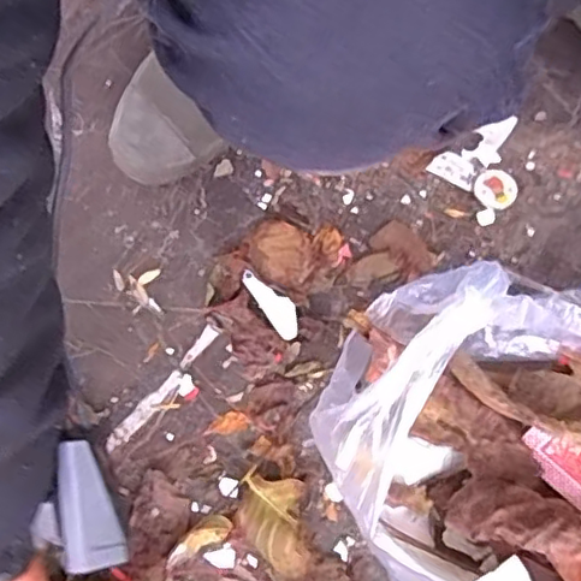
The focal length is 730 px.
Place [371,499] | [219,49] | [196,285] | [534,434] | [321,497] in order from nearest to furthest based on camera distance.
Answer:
[219,49] < [371,499] < [534,434] < [321,497] < [196,285]

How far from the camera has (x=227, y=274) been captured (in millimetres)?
566

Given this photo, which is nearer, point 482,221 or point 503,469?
point 503,469

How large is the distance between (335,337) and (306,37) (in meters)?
0.336

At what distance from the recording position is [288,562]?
46.9cm

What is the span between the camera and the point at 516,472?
0.365 m

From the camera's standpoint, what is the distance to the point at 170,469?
1.652ft

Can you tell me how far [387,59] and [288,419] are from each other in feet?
1.092

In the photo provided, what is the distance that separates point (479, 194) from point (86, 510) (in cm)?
39.3

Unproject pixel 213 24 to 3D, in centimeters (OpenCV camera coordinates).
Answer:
(-2.6, -8.9, 24.2)

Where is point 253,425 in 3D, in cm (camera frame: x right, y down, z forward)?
(-2.7, 9.5, 51.6)

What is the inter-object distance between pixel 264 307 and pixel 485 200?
20.1 cm

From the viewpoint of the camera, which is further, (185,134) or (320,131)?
(185,134)

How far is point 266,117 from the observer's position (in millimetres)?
249

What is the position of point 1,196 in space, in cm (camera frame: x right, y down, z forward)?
(-11.4, -3.7, 28.2)

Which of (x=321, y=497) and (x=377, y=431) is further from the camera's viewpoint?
(x=321, y=497)

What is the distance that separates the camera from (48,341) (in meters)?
0.339

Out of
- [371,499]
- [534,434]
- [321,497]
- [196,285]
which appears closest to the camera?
[371,499]

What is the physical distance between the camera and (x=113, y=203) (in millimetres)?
598

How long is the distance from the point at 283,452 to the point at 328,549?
0.069m

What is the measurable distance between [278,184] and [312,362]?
15.7cm

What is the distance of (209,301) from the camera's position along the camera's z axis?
552 millimetres

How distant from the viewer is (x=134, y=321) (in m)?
0.554
